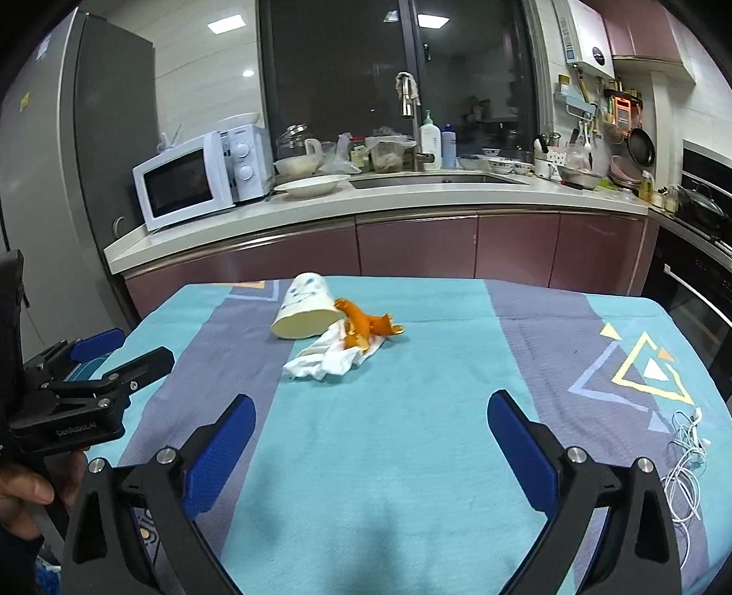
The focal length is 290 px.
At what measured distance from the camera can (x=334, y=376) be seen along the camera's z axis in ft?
0.931

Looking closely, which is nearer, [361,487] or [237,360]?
[361,487]

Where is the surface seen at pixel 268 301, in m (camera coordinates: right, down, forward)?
(-0.152, 0.006, 0.426)

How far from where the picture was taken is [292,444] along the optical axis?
0.707ft

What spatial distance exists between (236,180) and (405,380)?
79.8 centimetres

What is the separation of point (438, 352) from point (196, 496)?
275 mm

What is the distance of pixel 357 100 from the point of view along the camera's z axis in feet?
3.574

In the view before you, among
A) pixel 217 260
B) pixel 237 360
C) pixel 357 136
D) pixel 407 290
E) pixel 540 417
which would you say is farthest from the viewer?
pixel 357 136

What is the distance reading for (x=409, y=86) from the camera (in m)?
0.795

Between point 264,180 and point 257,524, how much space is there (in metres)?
0.896

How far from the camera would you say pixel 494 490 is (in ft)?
0.521

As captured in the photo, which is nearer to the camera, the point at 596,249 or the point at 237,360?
the point at 237,360

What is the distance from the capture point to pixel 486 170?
111.9cm

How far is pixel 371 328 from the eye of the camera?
325mm

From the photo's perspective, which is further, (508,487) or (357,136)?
(357,136)

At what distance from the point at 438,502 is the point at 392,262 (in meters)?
0.641

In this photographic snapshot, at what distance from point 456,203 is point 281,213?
0.443 metres

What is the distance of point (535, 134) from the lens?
1253 millimetres

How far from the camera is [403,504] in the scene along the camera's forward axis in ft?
0.531

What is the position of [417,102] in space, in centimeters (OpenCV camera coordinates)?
(18.2, -70.9, 84.5)

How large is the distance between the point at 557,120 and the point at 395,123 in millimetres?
918

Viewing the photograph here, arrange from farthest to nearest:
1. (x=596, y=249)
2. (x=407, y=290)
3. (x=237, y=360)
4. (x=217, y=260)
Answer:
(x=596, y=249), (x=217, y=260), (x=407, y=290), (x=237, y=360)

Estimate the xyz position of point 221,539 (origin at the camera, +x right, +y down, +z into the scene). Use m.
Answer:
(-0.109, 0.176, 0.132)
